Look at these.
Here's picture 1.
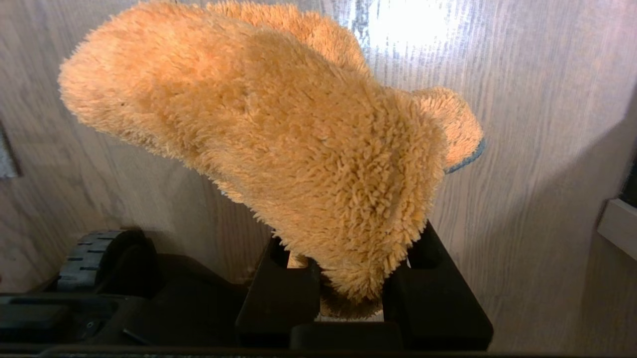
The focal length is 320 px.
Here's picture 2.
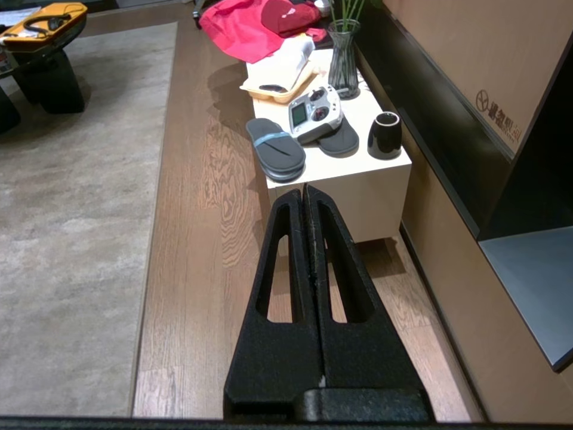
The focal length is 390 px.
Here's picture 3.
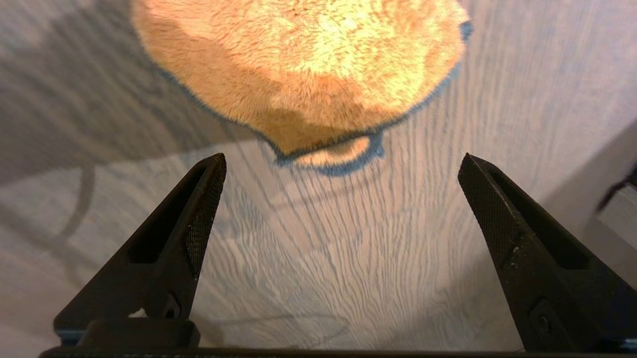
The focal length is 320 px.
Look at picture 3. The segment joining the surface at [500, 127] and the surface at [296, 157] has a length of 16.5 centimeters.
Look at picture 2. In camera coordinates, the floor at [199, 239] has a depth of 141.6 centimeters.
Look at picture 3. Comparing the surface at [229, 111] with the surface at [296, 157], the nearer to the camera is the surface at [229, 111].
